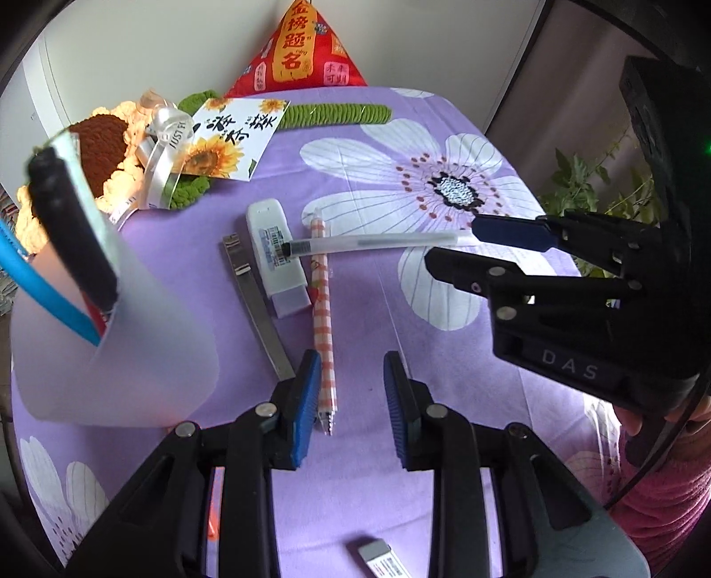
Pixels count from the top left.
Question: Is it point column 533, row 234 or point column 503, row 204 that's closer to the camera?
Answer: point column 533, row 234

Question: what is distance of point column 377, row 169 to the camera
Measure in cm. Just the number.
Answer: 21.5

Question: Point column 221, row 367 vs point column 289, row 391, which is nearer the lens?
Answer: point column 289, row 391

